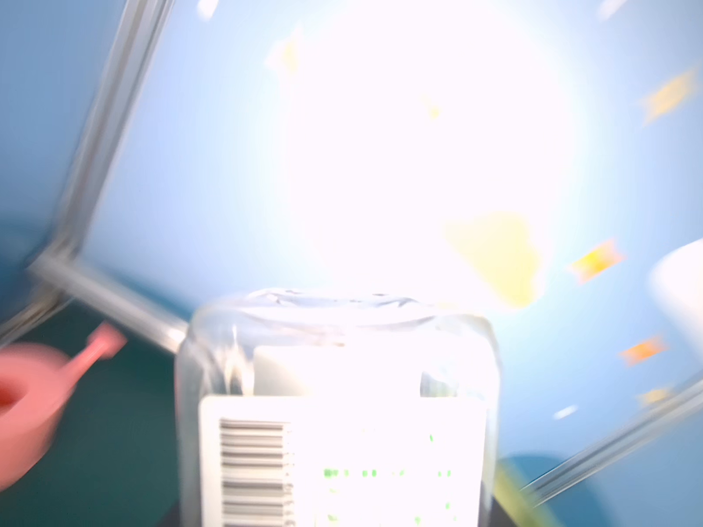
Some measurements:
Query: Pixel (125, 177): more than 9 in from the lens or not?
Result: Yes
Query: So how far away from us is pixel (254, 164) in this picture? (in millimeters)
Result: 425 mm from the camera.
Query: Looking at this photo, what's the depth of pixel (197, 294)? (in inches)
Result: Around 19.8 in.
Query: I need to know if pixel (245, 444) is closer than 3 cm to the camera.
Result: No
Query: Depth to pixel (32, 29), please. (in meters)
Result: It's about 0.264 m away.
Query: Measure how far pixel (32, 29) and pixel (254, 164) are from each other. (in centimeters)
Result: My estimate is 23.6 cm.
